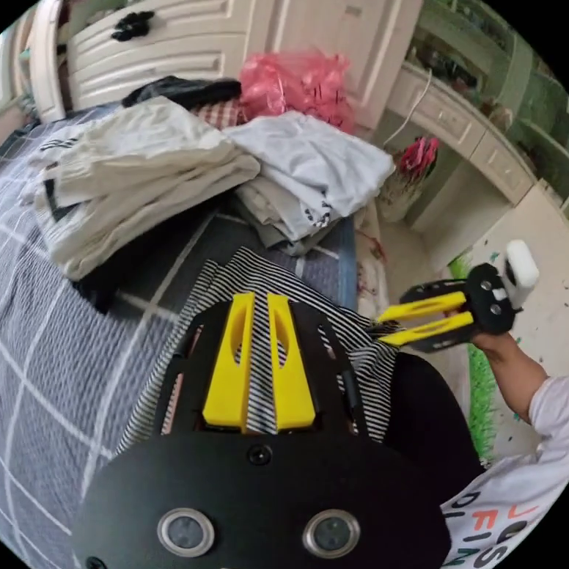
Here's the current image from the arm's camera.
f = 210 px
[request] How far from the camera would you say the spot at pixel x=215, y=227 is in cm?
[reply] 31.3
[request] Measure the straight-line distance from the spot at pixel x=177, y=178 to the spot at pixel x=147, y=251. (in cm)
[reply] 10.5
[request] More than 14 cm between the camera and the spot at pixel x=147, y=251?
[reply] yes
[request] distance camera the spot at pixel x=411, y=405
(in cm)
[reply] 23.6
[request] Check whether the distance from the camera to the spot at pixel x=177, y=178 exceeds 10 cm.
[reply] yes
